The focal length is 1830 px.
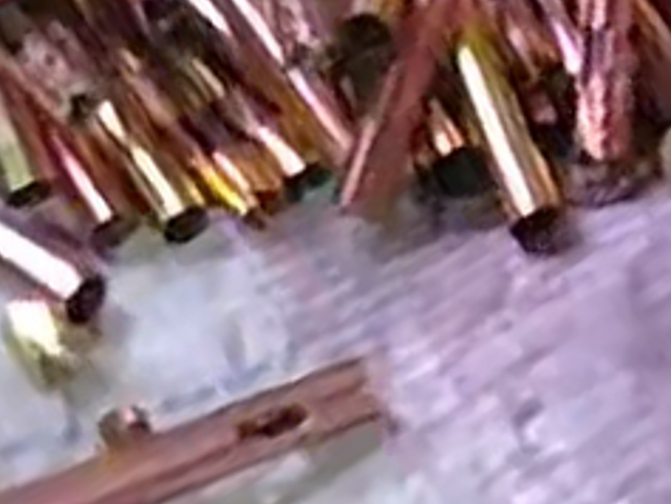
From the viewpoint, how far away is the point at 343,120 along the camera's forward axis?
0.378m

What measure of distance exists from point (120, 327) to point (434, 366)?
0.061 meters

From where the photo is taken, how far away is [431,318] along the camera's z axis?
1.159 ft

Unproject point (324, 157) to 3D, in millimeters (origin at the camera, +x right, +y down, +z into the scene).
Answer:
(-2, -20, 382)

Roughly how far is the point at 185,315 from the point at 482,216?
6.3cm

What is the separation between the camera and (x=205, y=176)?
379 mm

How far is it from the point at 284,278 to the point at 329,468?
49mm

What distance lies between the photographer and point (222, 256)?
0.369m

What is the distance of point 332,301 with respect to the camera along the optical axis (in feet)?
1.183

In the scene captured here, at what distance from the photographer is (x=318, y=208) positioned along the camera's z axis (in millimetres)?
378

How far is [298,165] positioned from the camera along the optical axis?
1.254ft

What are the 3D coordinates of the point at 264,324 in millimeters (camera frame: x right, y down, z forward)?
(-13, 14, 356)

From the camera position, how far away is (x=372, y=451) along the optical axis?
1.087 ft

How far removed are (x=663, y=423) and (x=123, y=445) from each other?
9.6cm

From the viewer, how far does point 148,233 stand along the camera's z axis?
1.221ft

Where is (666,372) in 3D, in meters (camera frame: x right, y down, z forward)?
(0.061, 0.022, 0.336)
